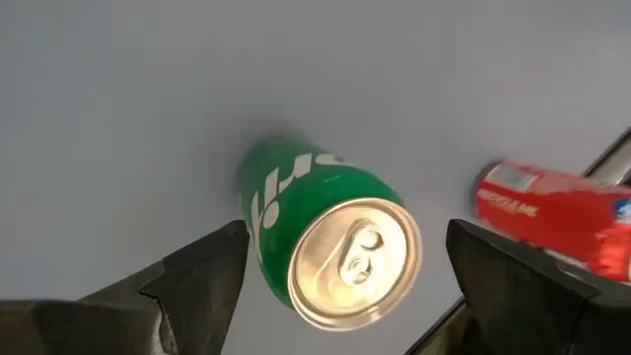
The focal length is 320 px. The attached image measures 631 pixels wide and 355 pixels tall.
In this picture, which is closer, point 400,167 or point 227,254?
point 227,254

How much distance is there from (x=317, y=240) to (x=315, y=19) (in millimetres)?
154

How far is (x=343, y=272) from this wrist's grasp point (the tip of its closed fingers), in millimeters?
23

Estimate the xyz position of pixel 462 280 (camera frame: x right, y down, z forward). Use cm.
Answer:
(4.4, 3.1, 9.7)

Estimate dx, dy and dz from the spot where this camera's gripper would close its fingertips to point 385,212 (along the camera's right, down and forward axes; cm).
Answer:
(1.6, -0.7, 1.6)

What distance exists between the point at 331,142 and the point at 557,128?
268 mm

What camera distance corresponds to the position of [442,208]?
304mm

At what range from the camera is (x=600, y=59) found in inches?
12.91

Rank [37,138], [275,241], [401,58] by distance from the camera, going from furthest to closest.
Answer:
[401,58], [37,138], [275,241]

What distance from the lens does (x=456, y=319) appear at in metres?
0.347

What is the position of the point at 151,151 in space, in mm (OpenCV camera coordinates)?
(-98, -17, 187)

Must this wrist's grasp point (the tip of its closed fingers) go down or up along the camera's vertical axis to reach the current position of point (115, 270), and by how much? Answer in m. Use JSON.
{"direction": "down", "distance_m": 0.037}

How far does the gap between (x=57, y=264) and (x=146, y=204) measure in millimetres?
58

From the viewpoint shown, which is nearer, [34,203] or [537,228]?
[34,203]

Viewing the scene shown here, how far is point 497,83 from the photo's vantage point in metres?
0.288

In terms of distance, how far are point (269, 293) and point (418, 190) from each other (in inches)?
6.06

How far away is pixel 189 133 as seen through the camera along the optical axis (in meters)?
0.193

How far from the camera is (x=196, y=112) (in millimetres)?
192

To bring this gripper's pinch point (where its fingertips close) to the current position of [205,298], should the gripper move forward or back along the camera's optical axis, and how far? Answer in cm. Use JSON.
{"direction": "back", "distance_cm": 3.4}

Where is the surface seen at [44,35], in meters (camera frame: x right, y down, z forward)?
(-0.133, -0.071, 0.153)

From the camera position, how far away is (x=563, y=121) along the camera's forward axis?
338 millimetres

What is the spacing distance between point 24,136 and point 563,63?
16.90 inches

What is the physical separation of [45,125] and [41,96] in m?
0.015

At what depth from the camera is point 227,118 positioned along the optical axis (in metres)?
0.200

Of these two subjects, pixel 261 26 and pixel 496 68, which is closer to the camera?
pixel 261 26

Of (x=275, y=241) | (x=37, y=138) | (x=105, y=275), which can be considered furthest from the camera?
(x=105, y=275)

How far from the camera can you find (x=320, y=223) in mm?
117
